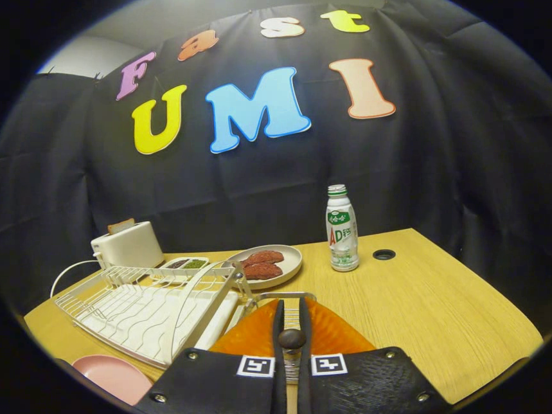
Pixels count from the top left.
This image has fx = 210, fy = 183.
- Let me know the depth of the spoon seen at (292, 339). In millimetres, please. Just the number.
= 83
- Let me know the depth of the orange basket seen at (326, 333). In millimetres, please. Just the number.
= 87
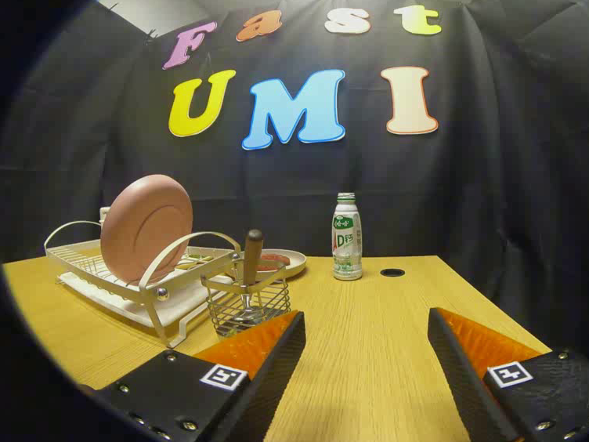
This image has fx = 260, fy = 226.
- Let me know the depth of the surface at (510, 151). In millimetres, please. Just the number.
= 549
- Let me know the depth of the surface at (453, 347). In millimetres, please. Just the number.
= 85
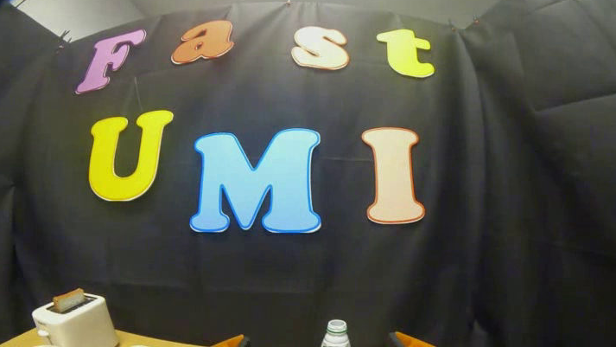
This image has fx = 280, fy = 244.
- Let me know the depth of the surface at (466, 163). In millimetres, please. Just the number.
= 765
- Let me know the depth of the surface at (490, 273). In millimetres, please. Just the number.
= 674
